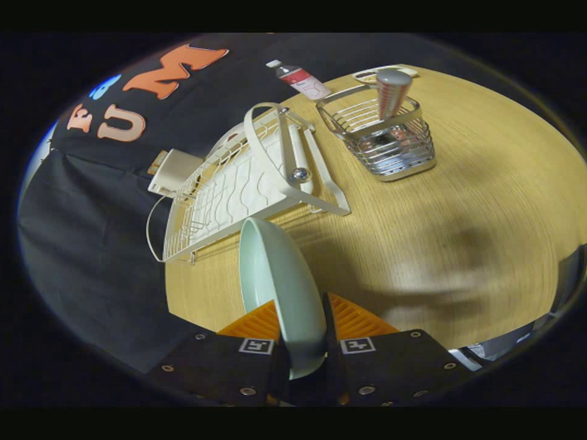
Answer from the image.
viewer distance to the pale green plate at (278,275)	4in
the spot at (338,337) depth estimate	3in
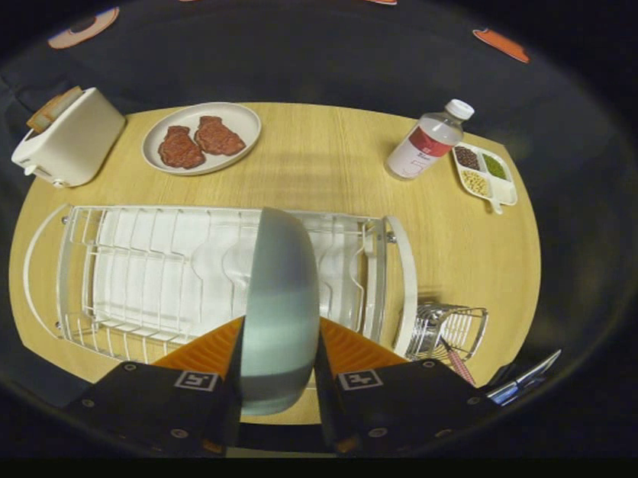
viewer distance to the round wooden table at (334,165)	14in
the spot at (303,404) depth estimate	10in
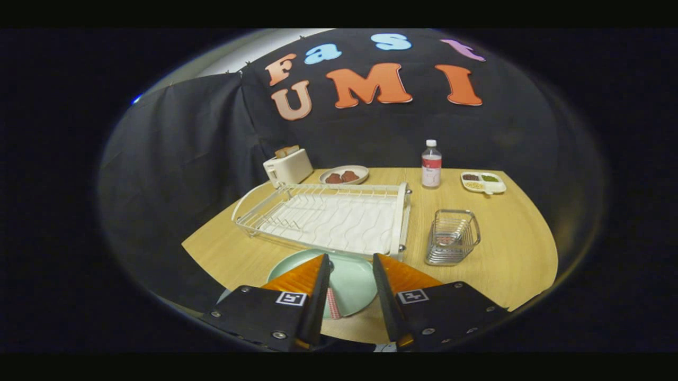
viewer distance to the small bottle at (431,165)	18in
the toaster at (289,165) depth estimate	27in
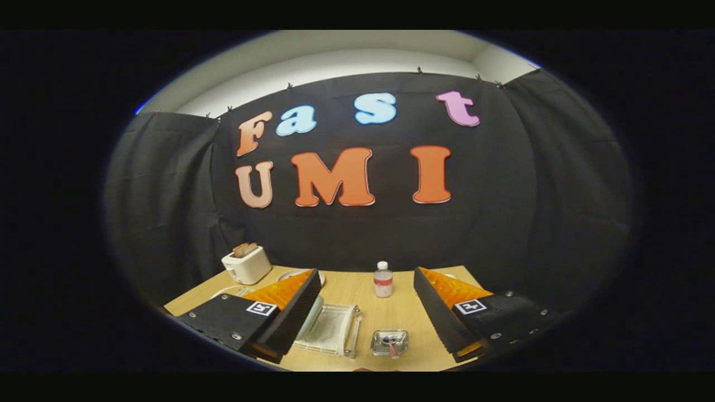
viewer distance to the spot at (503,248)	27in
the spot at (318,330) depth estimate	17in
